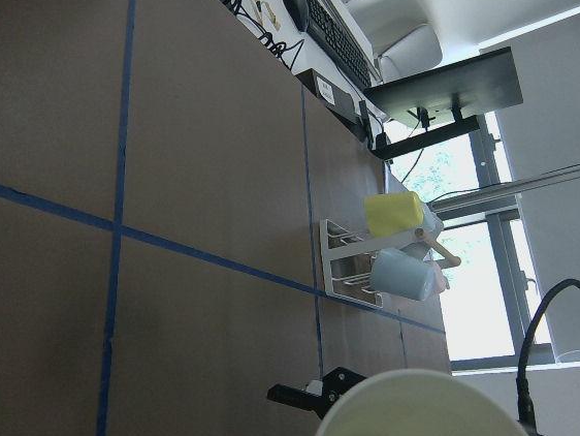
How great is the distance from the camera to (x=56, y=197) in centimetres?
39.6

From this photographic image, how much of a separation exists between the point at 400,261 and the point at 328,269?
121mm

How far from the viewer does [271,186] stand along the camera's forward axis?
0.72 meters

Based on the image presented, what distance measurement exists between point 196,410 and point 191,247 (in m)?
0.17

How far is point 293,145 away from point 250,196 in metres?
0.19

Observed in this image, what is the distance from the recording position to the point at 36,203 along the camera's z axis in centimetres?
37.9

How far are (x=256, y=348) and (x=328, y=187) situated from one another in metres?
0.40

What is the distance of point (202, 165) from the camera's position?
1.910 feet

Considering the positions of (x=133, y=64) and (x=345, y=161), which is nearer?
(x=133, y=64)

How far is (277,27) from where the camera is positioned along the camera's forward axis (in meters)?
1.12

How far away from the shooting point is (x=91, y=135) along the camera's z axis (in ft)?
1.45

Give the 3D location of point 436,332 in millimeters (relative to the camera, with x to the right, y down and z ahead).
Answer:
(404, 316, 1335)

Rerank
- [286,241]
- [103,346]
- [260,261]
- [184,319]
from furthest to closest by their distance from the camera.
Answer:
[286,241] → [260,261] → [184,319] → [103,346]

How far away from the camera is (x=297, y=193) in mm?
789

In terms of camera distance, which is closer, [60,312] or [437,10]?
[60,312]

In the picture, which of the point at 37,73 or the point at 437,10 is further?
the point at 437,10

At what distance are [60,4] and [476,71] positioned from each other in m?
0.90

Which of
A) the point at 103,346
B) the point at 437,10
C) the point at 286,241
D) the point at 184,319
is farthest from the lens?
the point at 437,10

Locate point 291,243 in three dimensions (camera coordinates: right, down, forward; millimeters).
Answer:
(2, 39, 733)

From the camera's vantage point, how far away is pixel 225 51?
692 mm

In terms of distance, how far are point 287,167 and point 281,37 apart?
1.599ft

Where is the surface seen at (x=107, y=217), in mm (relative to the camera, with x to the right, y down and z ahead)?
(-168, 0, 437)

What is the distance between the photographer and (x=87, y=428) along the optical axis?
1.216 ft
